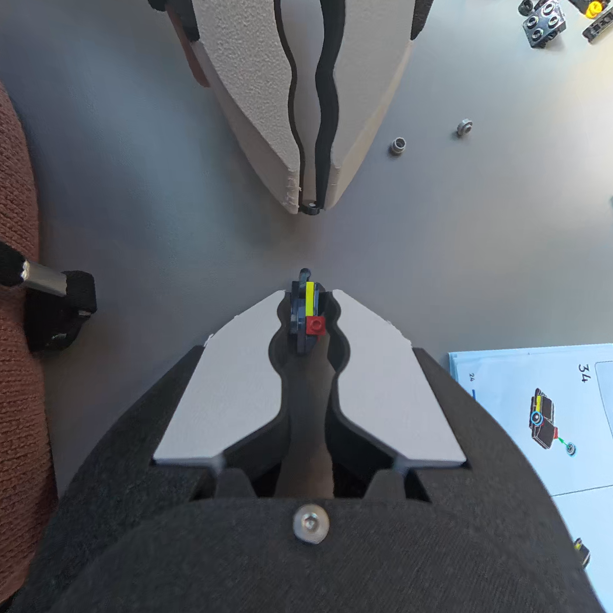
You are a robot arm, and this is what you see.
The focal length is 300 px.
**Question:** I need to know which of the small black lego assembly seen at (306, 318) and point (487, 75) is farther from the camera.
A: point (487, 75)
B: the small black lego assembly seen at (306, 318)
**Answer:** A

**Question:** Point (609, 591) farther than point (330, 426) by?
A: 1.9 cm
B: 6.0 cm
C: 3.4 cm
**Answer:** B

**Question:** Quick one: depth of point (265, 393)?
A: 7.7 cm
B: 4.0 cm
**Answer:** A

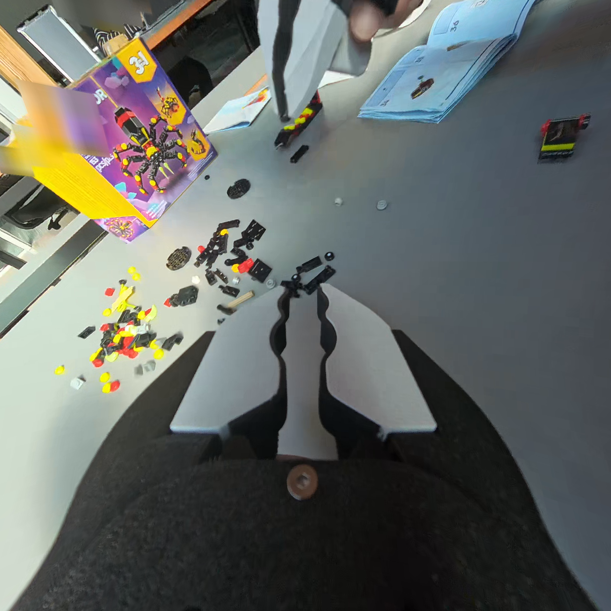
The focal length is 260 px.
**Question:** I need to know which of point (173, 140) and the blue instruction booklet seen at (446, 76) is farther from the camera.
A: point (173, 140)
B: the blue instruction booklet seen at (446, 76)
**Answer:** A

**Question:** Quick one: depth of point (250, 207)?
A: 55.9 cm
B: 15.7 cm
C: 29.6 cm
**Answer:** C

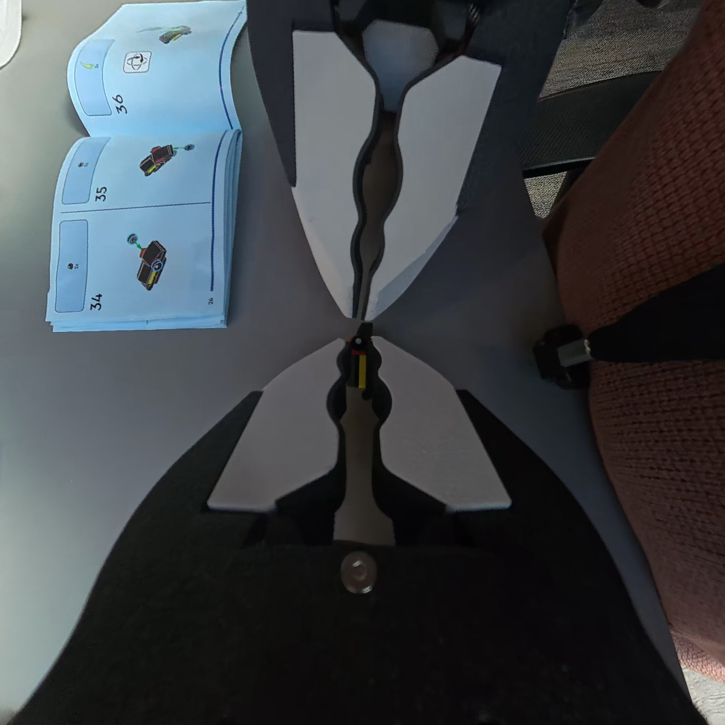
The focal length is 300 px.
**Question:** I need to know which of point (253, 109) and point (162, 574) is farther from the camera.
A: point (162, 574)
B: point (253, 109)
**Answer:** B

**Question:** Quick one: depth of the open blue instruction booklet seen at (145, 219)?
A: 32.3 cm
B: 5.2 cm
C: 17.5 cm
D: 9.5 cm
**Answer:** C

